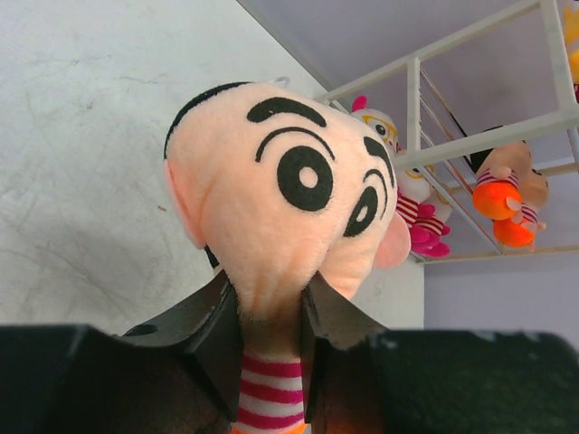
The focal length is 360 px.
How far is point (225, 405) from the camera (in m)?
0.091
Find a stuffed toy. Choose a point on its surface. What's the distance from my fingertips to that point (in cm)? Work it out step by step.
Where the fingertips would meet: pixel (275, 262), depth ≈ 14.9 cm
Stuffed toy: pixel (516, 232), depth ≈ 66.8 cm
Ahead = object depth - fingertip depth = 66.8 - 14.9 = 51.9 cm
Right of the fingertips ≈ 43.8 cm
Down from the fingertips ≈ 0.5 cm
Straight-line distance = sqrt(ahead^2 + right^2 + down^2) = sqrt(51.9^2 + 43.8^2 + 0.5^2) = 67.9 cm
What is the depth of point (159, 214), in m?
0.391
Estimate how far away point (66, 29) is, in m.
0.345
